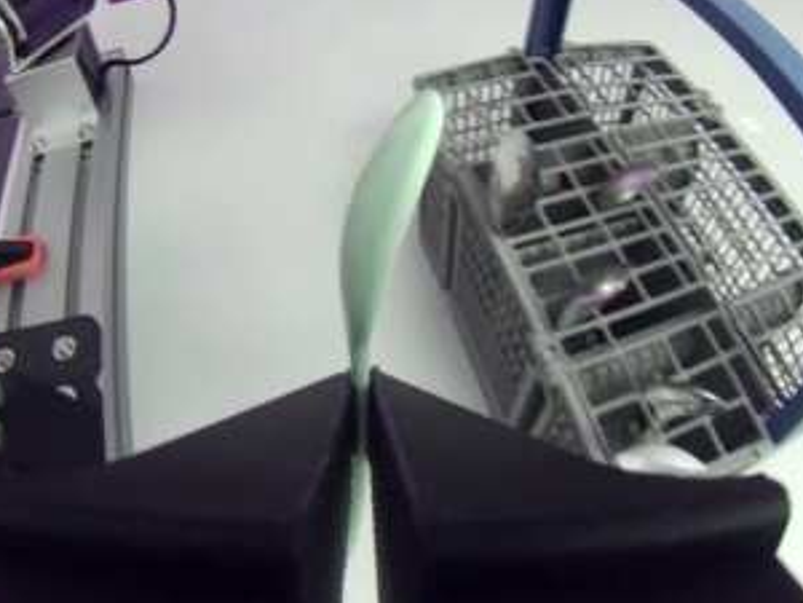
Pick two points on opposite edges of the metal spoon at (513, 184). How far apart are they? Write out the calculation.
Real size ≈ 3.6 cm
Edge pixels: (513, 132), (513, 226)
Apparent size = 226 - 132 = 94 px
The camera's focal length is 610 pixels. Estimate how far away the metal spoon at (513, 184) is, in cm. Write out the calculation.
Distance from the camera = focal length · real size / apparent size = 610 · 3.6 / 94 = 23.4 cm
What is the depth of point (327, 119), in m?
0.461
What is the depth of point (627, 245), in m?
0.225
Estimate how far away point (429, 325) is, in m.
0.344
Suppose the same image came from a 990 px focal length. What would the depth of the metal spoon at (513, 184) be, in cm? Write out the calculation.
Distance from the camera = focal length · real size / apparent size = 990 · 3.6 / 94 = 37.9 cm
